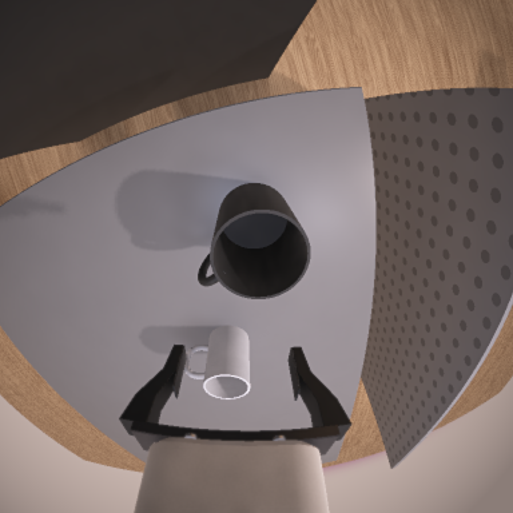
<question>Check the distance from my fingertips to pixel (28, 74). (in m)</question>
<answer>The fingertips are 0.445 metres from pixel (28, 74).</answer>
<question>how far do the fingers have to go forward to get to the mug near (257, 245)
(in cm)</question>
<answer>21.1 centimetres from the fingertips.</answer>
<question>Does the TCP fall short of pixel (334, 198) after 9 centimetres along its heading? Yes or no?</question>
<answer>yes</answer>
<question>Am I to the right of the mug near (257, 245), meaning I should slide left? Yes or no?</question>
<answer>no</answer>
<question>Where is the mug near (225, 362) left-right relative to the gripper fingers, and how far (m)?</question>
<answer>Looks like 0.017 metres to the left.</answer>
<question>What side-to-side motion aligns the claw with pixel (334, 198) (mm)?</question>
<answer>Probably 123 millimetres to the right.</answer>
